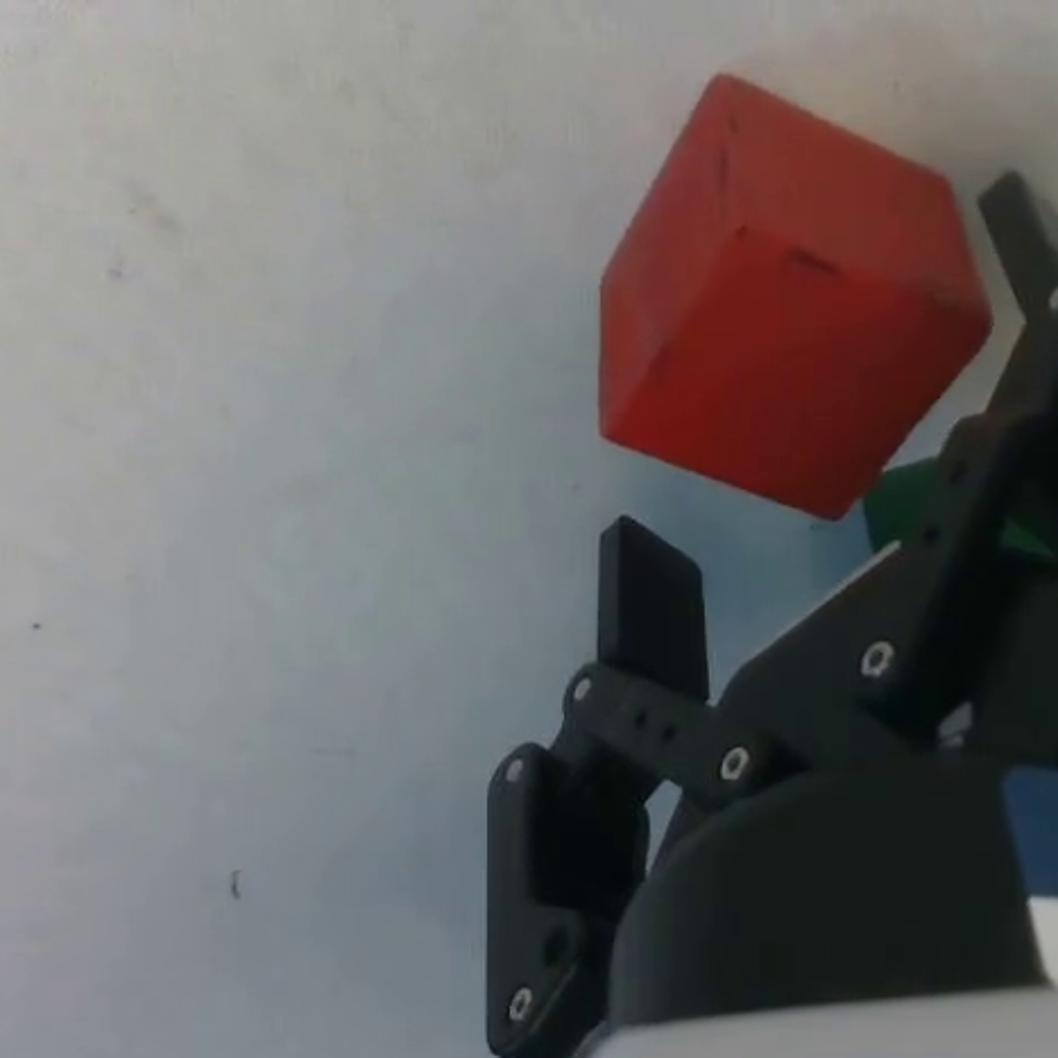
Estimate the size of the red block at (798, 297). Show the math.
Real span ≈ 6.6 cm
Endpoints: (714, 476), (871, 144)
Apparent span = √((871 - 714)² + (476 - 144)²) = 367 px
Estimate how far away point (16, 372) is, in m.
0.285
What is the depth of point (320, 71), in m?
0.240
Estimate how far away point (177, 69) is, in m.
0.240
